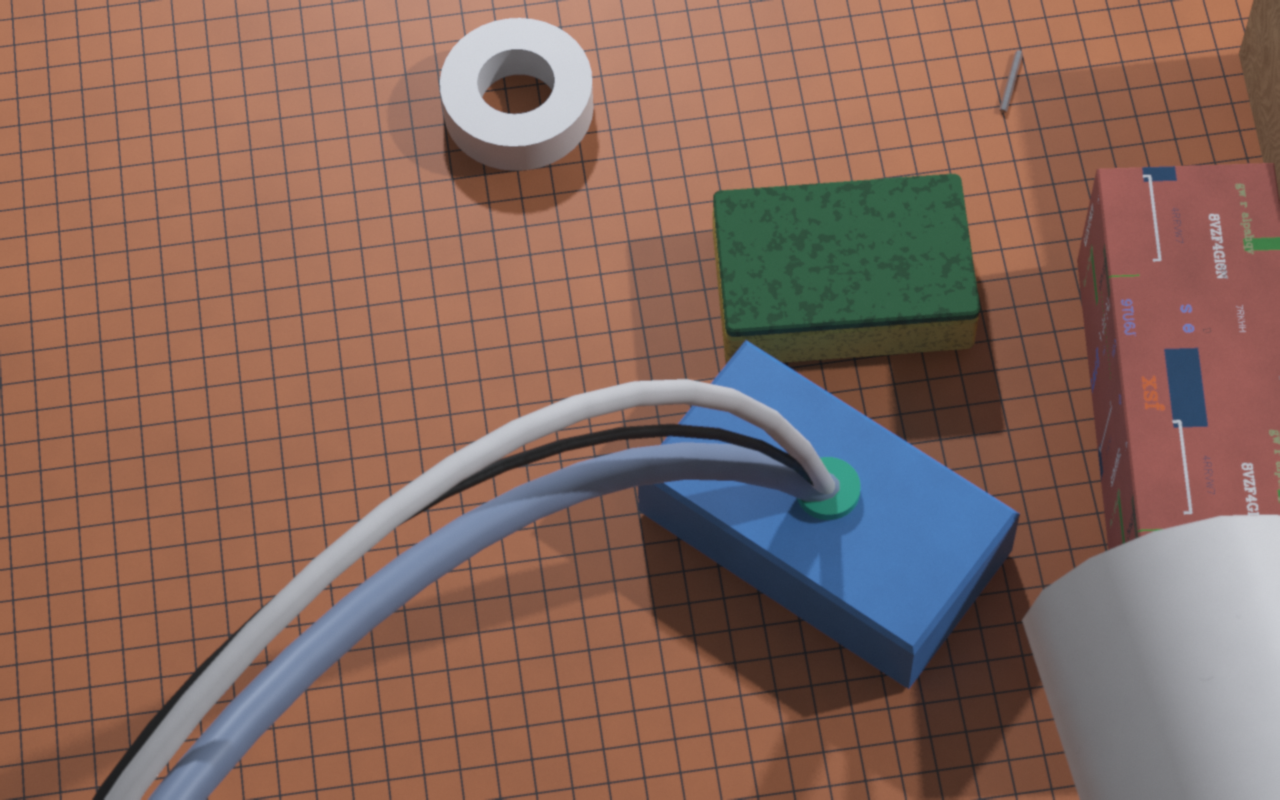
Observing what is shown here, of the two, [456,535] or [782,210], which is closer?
[456,535]

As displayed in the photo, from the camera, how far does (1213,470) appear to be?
1122mm

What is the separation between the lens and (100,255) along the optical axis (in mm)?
1255

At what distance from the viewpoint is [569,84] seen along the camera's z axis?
1266mm

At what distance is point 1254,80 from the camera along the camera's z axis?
126.7 cm

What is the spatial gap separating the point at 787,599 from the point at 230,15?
0.359 metres

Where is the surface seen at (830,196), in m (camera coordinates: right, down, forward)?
(0.075, -0.081, 1.226)

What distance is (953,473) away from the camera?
116.3 centimetres

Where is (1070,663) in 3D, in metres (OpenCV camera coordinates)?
(0.110, 0.068, 0.793)

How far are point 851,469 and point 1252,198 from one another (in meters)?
0.185

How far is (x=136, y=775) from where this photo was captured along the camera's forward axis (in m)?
0.828

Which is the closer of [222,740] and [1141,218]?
[222,740]

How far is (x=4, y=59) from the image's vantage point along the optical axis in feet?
4.265

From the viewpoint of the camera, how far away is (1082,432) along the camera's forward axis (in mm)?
1210

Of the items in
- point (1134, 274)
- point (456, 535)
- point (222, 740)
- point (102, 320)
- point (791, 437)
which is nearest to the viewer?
point (222, 740)

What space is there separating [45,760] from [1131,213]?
1.501ft

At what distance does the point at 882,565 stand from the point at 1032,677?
74 mm
